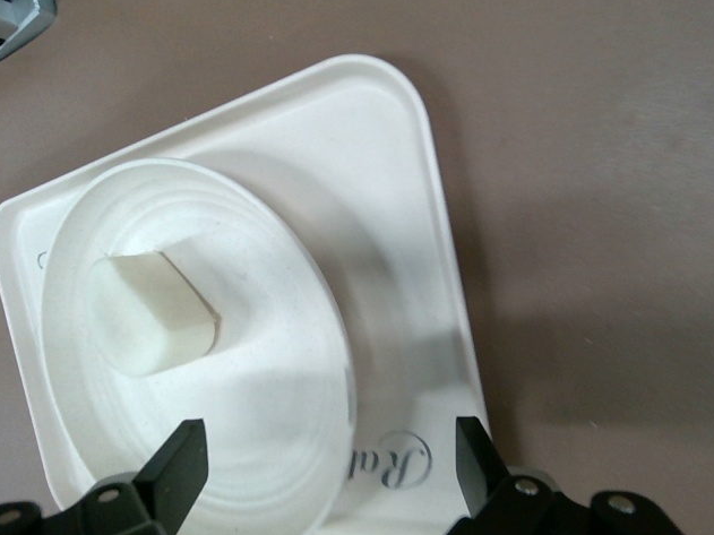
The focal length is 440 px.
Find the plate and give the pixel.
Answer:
[278,266]

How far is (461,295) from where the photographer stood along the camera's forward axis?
0.566ft

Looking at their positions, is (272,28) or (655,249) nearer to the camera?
(655,249)

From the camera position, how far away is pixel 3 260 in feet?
0.989

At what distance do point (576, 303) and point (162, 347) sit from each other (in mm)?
179

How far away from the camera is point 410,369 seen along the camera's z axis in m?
0.186

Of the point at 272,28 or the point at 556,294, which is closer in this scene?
the point at 556,294

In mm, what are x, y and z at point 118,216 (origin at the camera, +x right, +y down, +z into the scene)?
(-130, -28, 237)

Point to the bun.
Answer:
(154, 312)

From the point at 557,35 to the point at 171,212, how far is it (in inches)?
7.56

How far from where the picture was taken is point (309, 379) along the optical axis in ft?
0.682

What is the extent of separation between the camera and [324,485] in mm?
208

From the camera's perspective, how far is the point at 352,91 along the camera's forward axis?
18.5 centimetres

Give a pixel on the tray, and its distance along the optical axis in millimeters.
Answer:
[415,198], 175 millimeters

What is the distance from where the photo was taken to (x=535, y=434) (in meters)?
0.172

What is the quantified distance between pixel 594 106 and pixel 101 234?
24.6 centimetres

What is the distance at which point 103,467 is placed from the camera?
26.3 centimetres

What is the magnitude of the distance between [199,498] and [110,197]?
0.175m

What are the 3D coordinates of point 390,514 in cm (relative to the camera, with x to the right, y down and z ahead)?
(1.5, 11.3, 19.8)

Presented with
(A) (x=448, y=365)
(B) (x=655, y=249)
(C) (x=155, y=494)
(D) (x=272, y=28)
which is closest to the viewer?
(C) (x=155, y=494)
